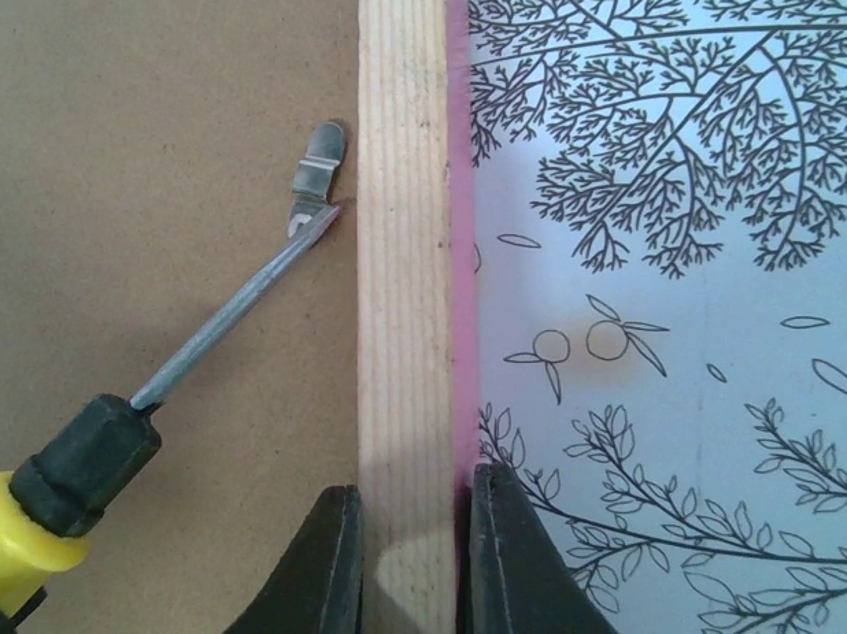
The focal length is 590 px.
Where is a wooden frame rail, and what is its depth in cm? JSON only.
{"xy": [400, 251], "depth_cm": 9.0}
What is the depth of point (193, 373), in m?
0.115
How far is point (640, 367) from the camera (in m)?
0.096
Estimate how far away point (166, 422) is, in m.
0.116
